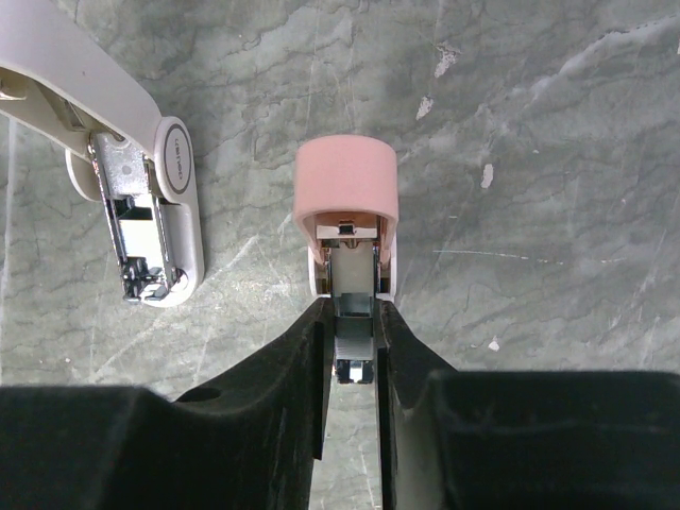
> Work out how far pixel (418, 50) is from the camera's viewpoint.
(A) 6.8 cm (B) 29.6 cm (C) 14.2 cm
C
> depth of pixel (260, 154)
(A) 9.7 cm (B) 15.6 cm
B
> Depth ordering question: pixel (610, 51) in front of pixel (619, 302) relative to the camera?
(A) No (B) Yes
B
